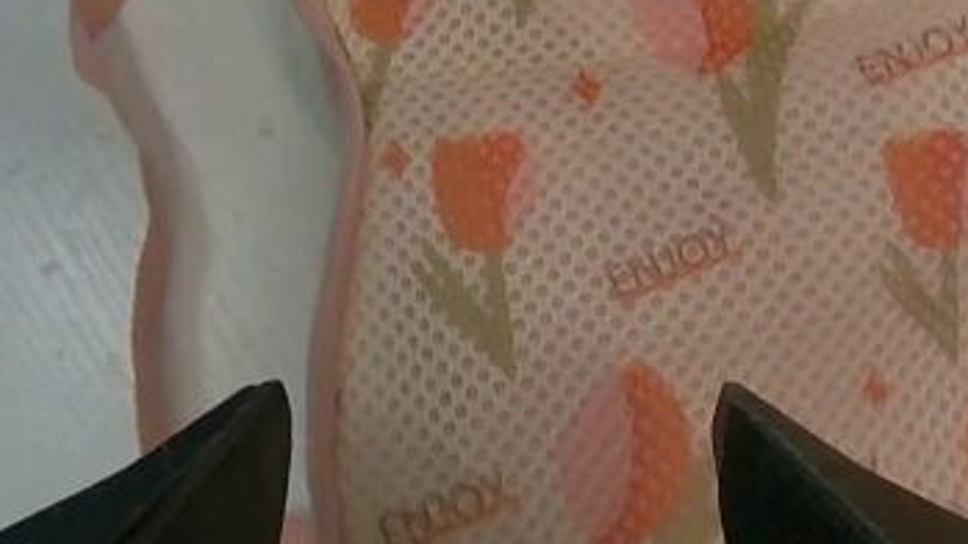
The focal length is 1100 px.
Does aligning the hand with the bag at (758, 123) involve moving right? Yes.
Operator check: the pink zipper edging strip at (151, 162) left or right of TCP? Left.
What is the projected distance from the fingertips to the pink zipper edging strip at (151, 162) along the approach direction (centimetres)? Approximately 8.6 centimetres.
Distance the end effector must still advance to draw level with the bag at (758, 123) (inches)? Approximately 2.2 inches.
